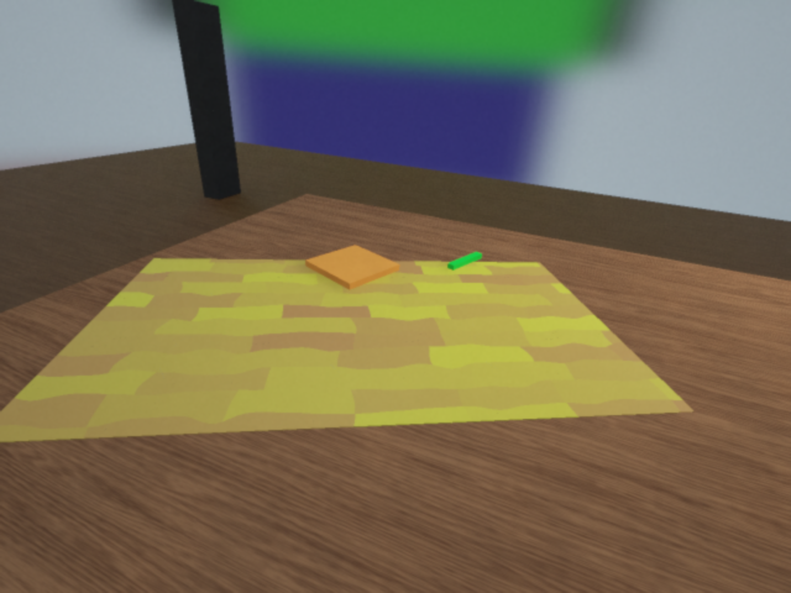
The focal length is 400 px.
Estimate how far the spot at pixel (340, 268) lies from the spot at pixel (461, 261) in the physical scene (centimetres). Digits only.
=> 18.8
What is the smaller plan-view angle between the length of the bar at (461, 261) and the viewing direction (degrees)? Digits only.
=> 43
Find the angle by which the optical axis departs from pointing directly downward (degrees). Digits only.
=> 61
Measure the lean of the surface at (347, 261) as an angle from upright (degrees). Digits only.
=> 90
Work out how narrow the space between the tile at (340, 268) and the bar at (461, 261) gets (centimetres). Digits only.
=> 7.6
